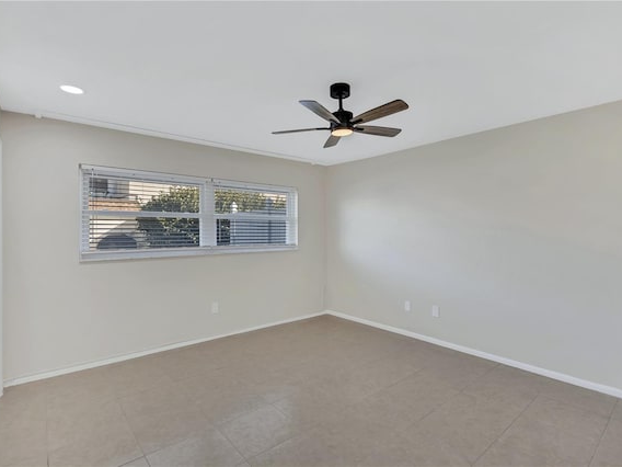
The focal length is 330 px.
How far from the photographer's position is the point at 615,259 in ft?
8.88

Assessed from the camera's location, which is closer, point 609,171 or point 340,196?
point 609,171

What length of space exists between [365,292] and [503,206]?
219cm

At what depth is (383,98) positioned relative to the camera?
8.75 feet

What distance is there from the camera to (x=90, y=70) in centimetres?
226

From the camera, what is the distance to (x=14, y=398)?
8.99 ft

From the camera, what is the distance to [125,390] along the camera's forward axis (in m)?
2.86

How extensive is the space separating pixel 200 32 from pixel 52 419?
2802 millimetres

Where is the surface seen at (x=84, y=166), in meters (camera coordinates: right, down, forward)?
(-2.22, -0.66, 3.33)

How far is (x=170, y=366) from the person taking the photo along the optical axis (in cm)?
336

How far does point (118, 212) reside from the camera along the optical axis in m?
3.53

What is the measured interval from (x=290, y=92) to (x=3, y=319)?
312 centimetres

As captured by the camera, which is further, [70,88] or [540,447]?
[70,88]

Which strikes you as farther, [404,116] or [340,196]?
[340,196]

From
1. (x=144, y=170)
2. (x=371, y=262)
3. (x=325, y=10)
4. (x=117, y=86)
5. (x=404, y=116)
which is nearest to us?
(x=325, y=10)

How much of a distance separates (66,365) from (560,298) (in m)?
4.66

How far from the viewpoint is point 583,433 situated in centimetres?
221

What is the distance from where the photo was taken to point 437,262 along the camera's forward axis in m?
3.96

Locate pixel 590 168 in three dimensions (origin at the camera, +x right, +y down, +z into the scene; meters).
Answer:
(2.42, -0.56, 2.82)

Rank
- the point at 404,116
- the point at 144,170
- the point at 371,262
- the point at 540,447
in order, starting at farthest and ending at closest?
1. the point at 371,262
2. the point at 144,170
3. the point at 404,116
4. the point at 540,447

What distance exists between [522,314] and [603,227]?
1.04 meters

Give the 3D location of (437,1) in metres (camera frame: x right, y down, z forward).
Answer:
(0.61, -1.11, 1.58)

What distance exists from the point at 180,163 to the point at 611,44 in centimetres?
385
